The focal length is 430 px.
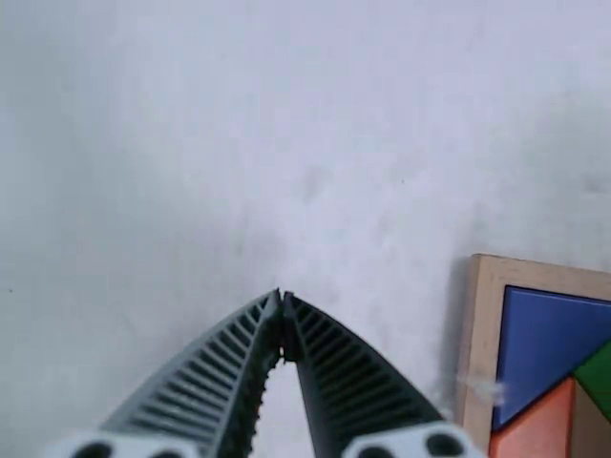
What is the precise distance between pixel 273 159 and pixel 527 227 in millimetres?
95

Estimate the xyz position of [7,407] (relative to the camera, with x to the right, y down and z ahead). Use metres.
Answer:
(-0.105, 0.063, 0.151)

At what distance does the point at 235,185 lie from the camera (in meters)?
0.158

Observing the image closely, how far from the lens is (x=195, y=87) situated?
162 millimetres

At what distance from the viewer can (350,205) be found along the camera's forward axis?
0.517ft

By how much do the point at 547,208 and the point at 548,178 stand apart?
11 mm

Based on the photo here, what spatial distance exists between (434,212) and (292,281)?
57 mm

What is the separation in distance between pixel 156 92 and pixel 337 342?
4.60 inches

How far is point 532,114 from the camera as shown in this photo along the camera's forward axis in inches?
6.32

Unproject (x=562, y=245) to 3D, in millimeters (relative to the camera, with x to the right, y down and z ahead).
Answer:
(93, 6, 156)

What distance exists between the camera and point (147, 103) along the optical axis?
0.529ft

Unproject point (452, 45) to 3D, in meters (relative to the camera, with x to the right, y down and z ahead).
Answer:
(0.055, -0.069, 0.163)

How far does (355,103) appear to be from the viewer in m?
0.161

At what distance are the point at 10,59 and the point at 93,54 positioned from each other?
0.032 meters

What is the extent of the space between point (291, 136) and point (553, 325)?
0.363 feet

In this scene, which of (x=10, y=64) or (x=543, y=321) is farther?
(x=10, y=64)

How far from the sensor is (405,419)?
8.1 cm

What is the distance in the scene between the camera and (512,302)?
5.66 inches

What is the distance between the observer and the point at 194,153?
15.9 cm
